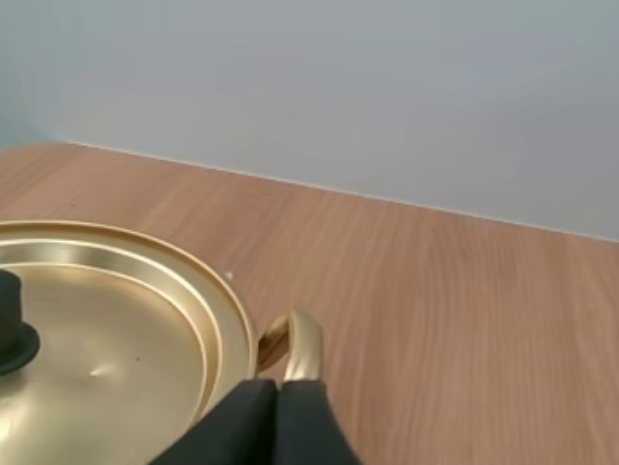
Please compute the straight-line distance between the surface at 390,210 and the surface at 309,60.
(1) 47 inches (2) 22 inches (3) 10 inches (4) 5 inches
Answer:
4
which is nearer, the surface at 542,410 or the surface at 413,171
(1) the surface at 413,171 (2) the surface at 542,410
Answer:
2
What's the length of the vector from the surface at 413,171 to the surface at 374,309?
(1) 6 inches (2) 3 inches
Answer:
1
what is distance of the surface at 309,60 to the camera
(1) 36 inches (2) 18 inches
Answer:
2
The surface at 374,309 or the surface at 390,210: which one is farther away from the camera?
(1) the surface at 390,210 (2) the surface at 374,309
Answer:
1
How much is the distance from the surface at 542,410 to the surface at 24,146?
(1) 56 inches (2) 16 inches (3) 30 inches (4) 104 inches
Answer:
2
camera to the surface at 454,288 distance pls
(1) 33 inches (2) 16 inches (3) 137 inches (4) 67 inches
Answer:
2
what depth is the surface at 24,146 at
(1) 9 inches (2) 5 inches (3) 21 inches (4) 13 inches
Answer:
3
